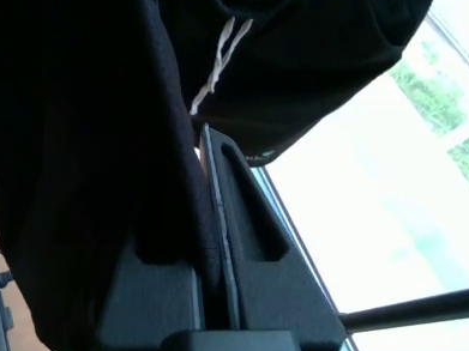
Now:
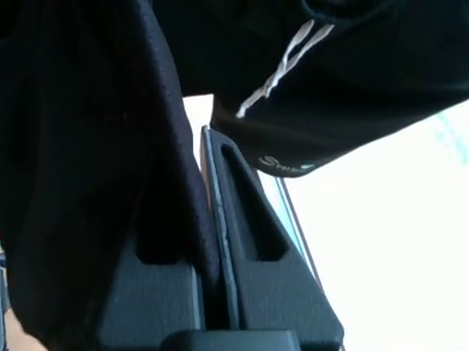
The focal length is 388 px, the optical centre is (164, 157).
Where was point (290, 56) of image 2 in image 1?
[223, 52]
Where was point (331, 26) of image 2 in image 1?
[251, 21]
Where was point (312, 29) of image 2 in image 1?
[235, 25]
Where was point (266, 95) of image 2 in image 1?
[212, 90]
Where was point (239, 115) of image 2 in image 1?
[192, 112]
